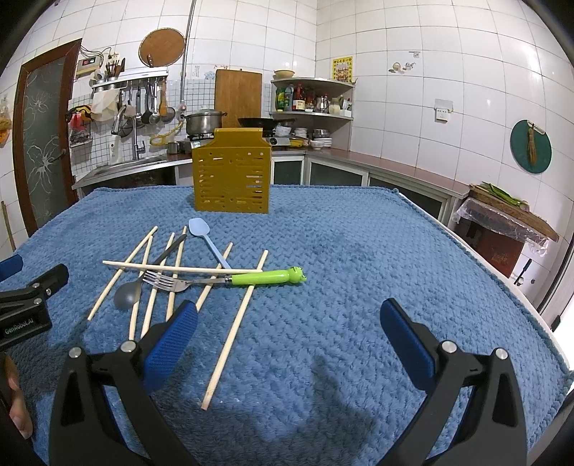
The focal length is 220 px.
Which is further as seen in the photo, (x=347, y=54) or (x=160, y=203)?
(x=347, y=54)

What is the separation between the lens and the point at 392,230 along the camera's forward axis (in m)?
0.403

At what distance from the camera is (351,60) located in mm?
1505

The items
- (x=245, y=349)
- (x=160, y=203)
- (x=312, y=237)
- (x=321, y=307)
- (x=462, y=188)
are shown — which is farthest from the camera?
(x=462, y=188)

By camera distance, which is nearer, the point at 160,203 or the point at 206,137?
the point at 160,203

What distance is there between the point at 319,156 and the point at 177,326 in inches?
59.07

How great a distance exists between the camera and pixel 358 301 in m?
0.228

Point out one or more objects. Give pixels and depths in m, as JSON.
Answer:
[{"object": "thick blue cloth", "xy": [358, 258], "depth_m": 0.306}, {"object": "slotted utensil holder", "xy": [231, 179], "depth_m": 0.402}, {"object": "glossy bright-green plastic handle", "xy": [267, 276], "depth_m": 0.241}, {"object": "grey spoon", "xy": [127, 295], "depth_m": 0.191}, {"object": "fork", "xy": [168, 283], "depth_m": 0.225}]

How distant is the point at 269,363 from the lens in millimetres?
159

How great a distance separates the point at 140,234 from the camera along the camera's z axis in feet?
1.070

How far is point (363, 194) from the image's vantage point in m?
0.609

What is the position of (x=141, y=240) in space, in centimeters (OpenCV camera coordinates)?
(-24.3, 0.8, 31.0)

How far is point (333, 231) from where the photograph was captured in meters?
0.381

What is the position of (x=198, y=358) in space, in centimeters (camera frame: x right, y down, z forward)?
(-7.5, 10.3, 15.4)

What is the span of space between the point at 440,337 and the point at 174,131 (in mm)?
1810

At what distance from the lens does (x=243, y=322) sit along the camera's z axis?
0.197 meters

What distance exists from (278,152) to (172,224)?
118.5cm

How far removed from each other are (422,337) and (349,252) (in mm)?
255
